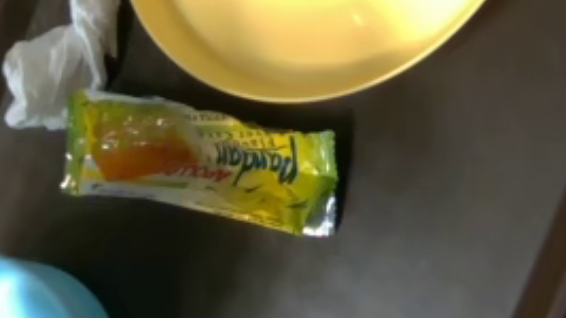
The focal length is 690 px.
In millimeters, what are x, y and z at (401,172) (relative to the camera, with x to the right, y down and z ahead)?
(46, 5, 275)

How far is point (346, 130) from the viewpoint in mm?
285

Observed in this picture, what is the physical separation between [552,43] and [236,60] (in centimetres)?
12.7

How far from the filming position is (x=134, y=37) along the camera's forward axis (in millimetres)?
328

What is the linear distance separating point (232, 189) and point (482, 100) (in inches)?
4.24

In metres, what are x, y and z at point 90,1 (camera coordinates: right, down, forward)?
(-0.092, -0.076, 0.318)

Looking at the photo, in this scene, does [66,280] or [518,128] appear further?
[66,280]

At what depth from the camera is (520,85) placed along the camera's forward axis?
25.8 cm

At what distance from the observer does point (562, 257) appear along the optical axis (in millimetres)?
250

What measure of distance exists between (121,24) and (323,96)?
117 mm

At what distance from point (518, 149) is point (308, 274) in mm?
96

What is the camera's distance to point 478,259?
262mm

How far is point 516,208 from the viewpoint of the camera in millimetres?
257

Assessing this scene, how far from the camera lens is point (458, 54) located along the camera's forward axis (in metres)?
0.27

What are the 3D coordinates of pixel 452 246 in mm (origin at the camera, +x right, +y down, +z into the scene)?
(62, 32, 266)

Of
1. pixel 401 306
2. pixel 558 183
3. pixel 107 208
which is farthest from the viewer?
pixel 107 208

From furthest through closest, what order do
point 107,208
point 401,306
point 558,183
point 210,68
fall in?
1. point 107,208
2. point 210,68
3. point 401,306
4. point 558,183

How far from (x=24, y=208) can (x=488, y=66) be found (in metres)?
0.24

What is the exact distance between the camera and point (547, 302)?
0.25 meters

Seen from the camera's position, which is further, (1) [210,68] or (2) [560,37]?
(1) [210,68]

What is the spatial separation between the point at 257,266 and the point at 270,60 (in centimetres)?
8.8

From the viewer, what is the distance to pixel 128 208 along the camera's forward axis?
32.7cm

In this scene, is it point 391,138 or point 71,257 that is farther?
point 71,257
